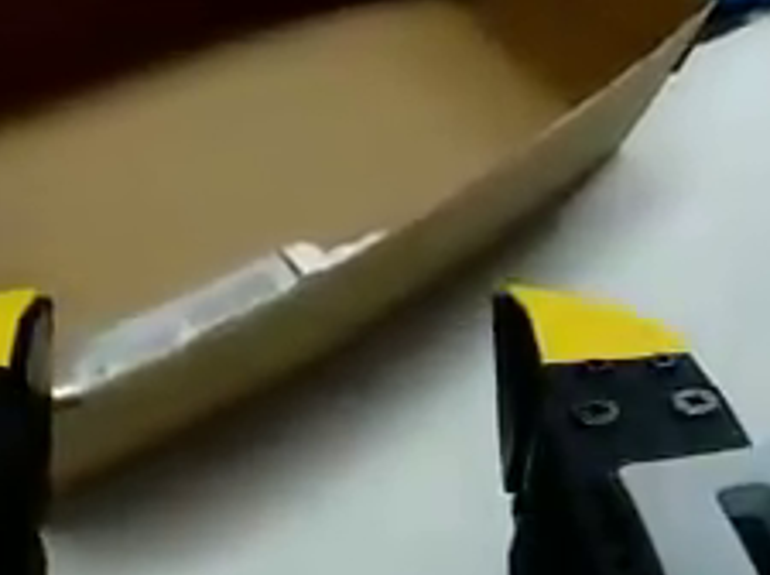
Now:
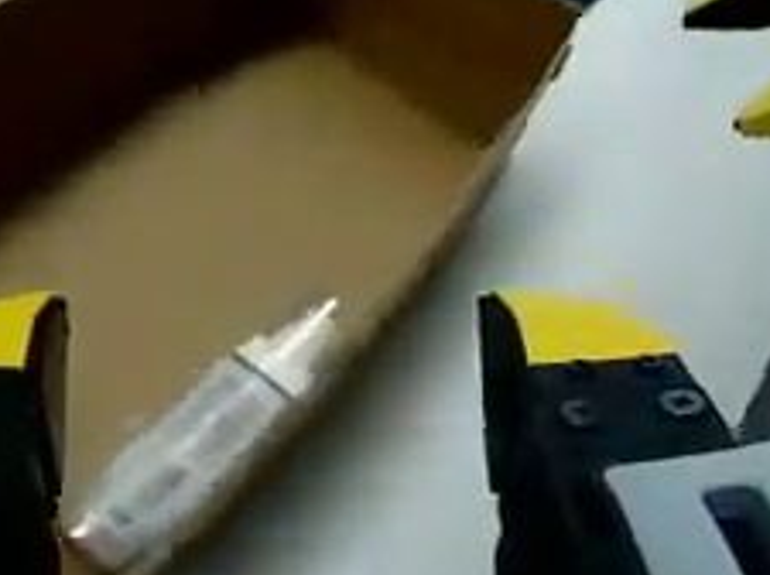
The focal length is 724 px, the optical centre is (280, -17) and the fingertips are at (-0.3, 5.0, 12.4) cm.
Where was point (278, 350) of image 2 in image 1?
[326, 260]
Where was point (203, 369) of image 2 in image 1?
[246, 261]
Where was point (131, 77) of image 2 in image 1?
out of view
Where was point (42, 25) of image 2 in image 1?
out of view
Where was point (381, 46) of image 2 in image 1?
[505, 6]
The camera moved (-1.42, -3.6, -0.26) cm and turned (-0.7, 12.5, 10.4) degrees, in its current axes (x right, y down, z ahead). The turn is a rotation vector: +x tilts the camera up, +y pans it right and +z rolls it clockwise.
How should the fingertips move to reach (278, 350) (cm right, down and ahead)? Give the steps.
Same point in image 1: (326, 260)
Lens distortion: too large to triangulate
Estimated depth ≈ 20.8 cm
Right of the camera ≈ 0.0 cm
Down from the camera ≈ 11.6 cm
Offset = (right, down, depth) − fingertips = (0.0, 11.6, 20.8) − (-0.3, 5.0, 12.4) = (0.3, 6.6, 8.4) cm
Would closing now pinch that exact spot? no
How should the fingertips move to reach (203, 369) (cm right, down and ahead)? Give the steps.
Same point in image 1: (246, 261)
Lens distortion: too large to triangulate
Estimated depth ≈ 22.3 cm
Right of the camera ≈ -2.6 cm
Down from the camera ≈ 13.3 cm
Offset = (right, down, depth) − fingertips = (-2.6, 13.3, 22.3) − (-0.3, 5.0, 12.4) = (-2.3, 8.3, 9.9) cm
Would closing now pinch that exact spot? no
